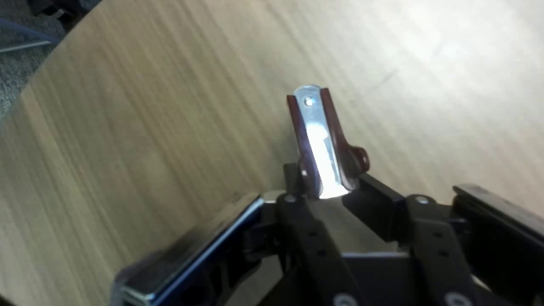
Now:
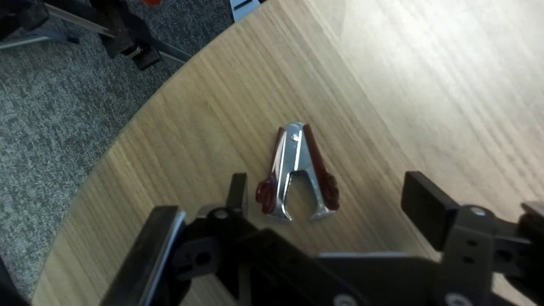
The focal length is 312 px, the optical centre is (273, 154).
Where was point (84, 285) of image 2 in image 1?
out of view
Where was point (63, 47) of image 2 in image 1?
hidden
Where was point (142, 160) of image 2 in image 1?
[49, 99]
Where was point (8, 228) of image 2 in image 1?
out of view
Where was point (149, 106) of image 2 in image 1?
[58, 50]
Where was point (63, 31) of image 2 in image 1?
hidden
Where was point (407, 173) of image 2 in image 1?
moved
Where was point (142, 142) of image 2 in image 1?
[51, 82]
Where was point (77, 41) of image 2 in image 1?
hidden
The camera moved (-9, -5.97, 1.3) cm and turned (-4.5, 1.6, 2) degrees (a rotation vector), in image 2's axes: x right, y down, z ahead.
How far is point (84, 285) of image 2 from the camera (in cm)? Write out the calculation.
In image 1: out of view, so can't triangulate
Depth by eye ≈ 24.5 cm
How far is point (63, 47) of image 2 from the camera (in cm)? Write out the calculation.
In image 1: hidden, so can't triangulate
Depth by eye ≈ 109.0 cm
